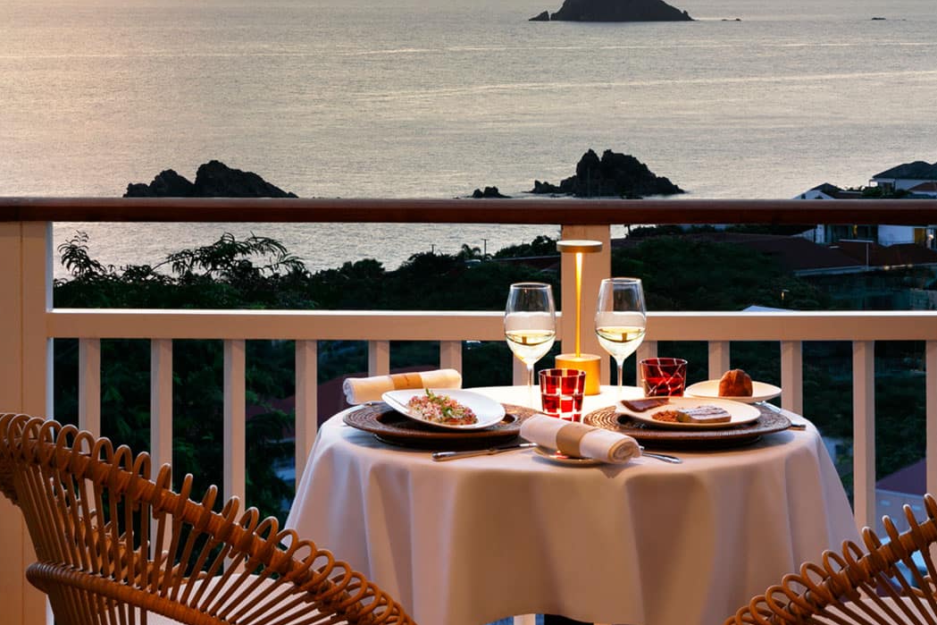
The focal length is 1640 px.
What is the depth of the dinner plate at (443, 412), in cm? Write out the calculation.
Endpoints: (384, 404), (505, 410)
Physical span ≈ 18.9 cm
Apparent span = √((505 - 384)² + (410 - 404)²) = 121 px
Distance = focal length × physical span / apparent span = 1640 × 18.9 / 121 = 256.2 cm
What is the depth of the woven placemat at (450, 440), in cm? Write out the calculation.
Endpoints: (343, 421), (520, 426)
Physical span ≈ 26.2 cm
Apparent span = √((520 - 343)² + (426 - 421)²) = 177 px
Distance = focal length × physical span / apparent span = 1640 × 26.2 / 177 = 242.8 cm
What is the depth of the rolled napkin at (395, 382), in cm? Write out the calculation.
Endpoints: (344, 392), (461, 376)
Physical span ≈ 19.4 cm
Apparent span = √((461 - 344)² + (392 - 376)²) = 118 px
Distance = focal length × physical span / apparent span = 1640 × 19.4 / 118 = 269.6 cm
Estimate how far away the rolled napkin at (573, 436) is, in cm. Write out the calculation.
Endpoints: (520, 429), (641, 452)
Physical span ≈ 17.3 cm
Apparent span = √((641 - 520)² + (452 - 429)²) = 123 px
Distance = focal length × physical span / apparent span = 1640 × 17.3 / 123 = 230.7 cm
